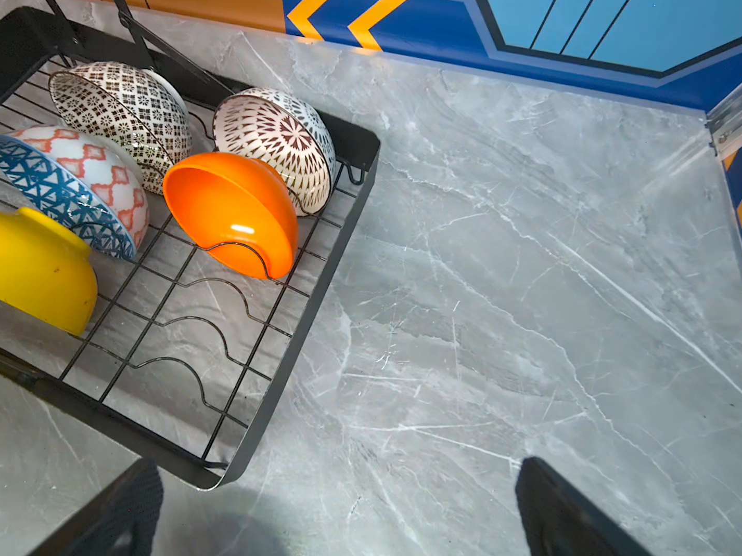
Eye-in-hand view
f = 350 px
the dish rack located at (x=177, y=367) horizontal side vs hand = Left
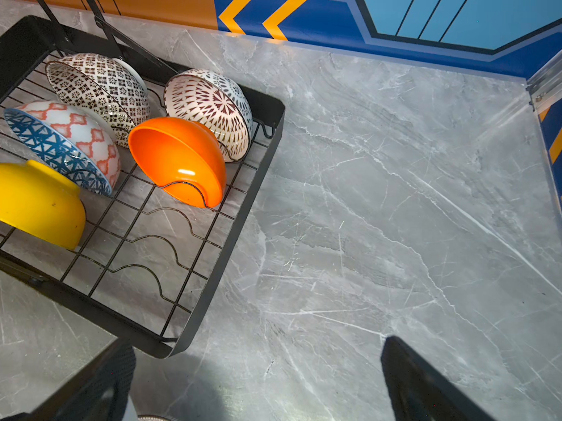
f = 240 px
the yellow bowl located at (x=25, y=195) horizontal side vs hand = Left
